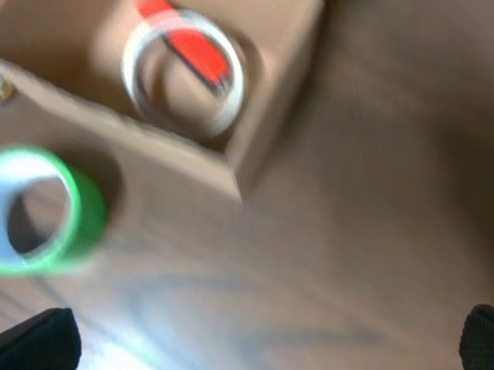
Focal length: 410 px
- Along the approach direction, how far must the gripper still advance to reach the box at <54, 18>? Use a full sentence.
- Ignoring sideways offset, the box at <54, 18> is ahead of the fingertips along the tool axis by 26.5 cm.
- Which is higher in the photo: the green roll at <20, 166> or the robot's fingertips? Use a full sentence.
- In the photo, the green roll at <20, 166> appears higher than the robot's fingertips.
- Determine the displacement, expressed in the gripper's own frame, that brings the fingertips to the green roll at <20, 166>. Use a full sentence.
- Go 18.7 cm to the left, 3.8 cm down and 20.8 cm forward.
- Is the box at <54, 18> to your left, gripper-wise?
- Yes.
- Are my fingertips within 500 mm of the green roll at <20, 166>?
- Yes.
